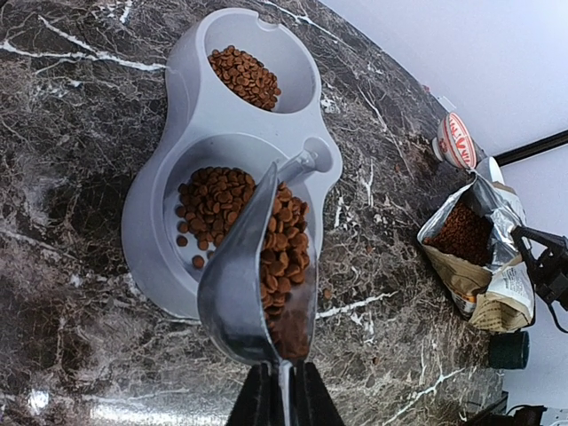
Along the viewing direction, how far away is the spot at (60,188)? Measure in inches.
Roughly 7.3 inches.
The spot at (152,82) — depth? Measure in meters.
Approximately 0.245 meters.
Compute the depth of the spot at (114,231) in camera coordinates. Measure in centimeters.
It's about 20.4 centimeters away.
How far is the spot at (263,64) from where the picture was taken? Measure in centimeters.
Estimated at 31.4 centimeters.
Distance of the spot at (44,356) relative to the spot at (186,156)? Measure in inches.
Approximately 7.0 inches.
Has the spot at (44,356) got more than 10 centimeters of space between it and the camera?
yep
